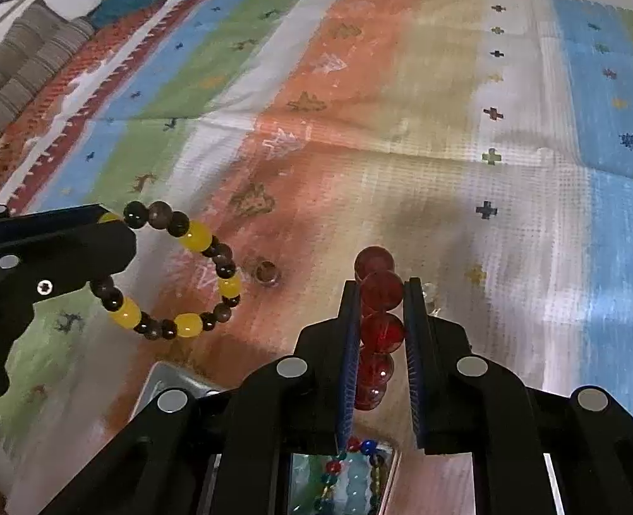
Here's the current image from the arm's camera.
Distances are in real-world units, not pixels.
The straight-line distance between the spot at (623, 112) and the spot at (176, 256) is 0.447 m.
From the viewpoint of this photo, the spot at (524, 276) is 0.240 m away.
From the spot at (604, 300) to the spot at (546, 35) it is 0.347 m.
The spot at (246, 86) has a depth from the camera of 0.412 m.
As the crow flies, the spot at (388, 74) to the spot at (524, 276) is 0.255 m.
